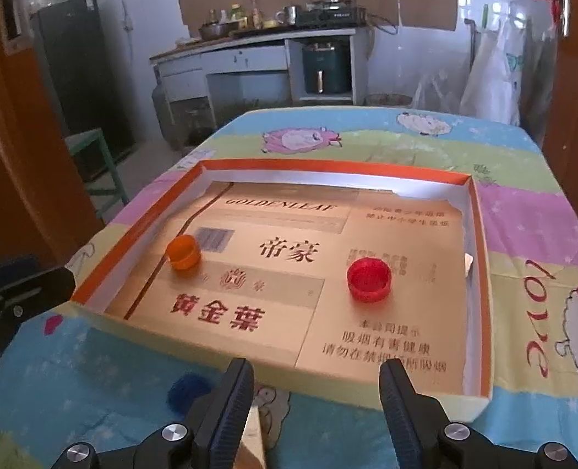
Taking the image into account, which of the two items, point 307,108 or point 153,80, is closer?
point 307,108

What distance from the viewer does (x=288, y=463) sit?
0.149m

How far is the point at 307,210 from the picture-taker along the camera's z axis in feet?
1.052

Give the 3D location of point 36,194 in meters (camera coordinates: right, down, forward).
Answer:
(-0.273, -0.053, 0.291)

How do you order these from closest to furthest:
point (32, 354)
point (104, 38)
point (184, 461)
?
point (184, 461), point (32, 354), point (104, 38)

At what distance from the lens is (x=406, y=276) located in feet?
0.774

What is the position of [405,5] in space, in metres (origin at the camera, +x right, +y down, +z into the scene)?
(0.629, -1.376, 1.576)

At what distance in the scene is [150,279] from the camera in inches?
11.03

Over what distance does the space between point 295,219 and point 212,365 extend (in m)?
0.158

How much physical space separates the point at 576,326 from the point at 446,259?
11.9 cm

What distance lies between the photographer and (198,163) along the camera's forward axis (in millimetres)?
389

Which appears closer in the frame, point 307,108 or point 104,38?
point 307,108

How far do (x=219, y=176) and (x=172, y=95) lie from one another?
1.839 meters

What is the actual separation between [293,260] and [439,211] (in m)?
0.145

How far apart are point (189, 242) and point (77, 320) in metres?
0.128

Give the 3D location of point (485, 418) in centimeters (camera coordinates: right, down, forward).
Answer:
(10.8, 10.0, 14.4)

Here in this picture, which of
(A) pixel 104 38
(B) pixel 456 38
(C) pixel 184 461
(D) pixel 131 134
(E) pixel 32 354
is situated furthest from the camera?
(D) pixel 131 134

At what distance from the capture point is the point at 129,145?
8.936 ft

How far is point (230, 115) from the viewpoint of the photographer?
6.665ft

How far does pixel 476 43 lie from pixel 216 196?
194.3 centimetres

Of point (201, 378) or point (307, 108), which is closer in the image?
point (201, 378)

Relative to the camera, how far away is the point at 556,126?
0.720 meters

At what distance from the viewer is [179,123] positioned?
2089 millimetres
